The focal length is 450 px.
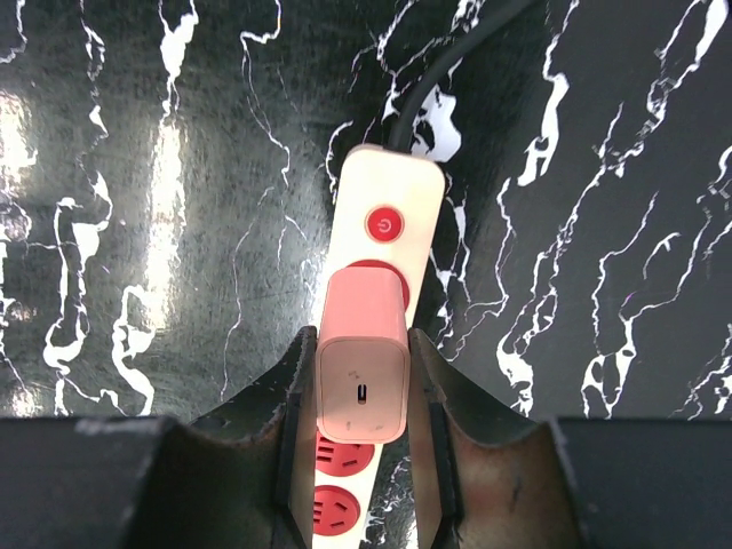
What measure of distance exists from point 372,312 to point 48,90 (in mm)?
197

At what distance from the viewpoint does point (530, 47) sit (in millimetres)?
202

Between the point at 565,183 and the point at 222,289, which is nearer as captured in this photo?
the point at 565,183

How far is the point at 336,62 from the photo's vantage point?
205 mm

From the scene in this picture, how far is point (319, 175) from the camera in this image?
0.728ft

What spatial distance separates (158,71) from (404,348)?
17.9 centimetres

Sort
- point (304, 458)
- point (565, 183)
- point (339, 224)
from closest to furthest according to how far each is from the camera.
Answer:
point (304, 458) < point (339, 224) < point (565, 183)

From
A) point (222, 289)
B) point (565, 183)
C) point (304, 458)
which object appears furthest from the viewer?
point (222, 289)

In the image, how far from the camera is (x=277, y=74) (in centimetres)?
20.7

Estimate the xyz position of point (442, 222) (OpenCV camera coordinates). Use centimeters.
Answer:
(3.7, -2.9, 22.9)

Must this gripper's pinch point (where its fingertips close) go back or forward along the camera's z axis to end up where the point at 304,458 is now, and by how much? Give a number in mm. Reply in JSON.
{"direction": "back", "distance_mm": 58}

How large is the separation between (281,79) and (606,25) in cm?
14.9

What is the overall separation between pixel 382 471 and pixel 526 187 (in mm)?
192

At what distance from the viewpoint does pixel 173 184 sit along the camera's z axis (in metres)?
0.224

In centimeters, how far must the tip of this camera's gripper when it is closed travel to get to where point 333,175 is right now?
10.3

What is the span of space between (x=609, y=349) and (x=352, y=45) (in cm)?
21.1

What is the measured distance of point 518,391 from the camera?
263 millimetres

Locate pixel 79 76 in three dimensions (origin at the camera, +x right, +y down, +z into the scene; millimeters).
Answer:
(-136, -95, 207)

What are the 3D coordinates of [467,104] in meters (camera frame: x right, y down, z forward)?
(0.046, -0.082, 0.210)

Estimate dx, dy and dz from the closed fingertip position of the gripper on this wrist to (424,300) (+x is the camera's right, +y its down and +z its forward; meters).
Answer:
(0.031, -0.008, 0.094)

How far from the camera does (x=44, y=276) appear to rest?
240mm

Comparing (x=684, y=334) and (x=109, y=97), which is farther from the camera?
(x=684, y=334)

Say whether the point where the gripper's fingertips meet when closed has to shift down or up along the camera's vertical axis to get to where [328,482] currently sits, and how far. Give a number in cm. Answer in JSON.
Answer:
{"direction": "down", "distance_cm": 9.3}

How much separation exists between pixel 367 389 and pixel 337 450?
0.425ft

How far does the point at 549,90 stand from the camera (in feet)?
0.682

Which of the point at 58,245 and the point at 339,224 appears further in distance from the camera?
the point at 58,245

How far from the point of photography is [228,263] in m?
0.237
